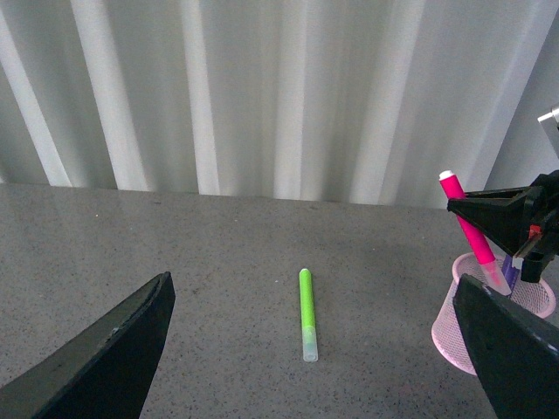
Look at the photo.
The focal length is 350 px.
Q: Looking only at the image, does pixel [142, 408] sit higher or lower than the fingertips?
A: lower
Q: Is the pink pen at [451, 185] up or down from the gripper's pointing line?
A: down
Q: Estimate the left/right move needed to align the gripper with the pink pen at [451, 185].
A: 14.2cm right
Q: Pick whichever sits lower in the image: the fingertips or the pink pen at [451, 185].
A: the fingertips
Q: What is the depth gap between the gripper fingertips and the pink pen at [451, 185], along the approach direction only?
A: 19.9cm
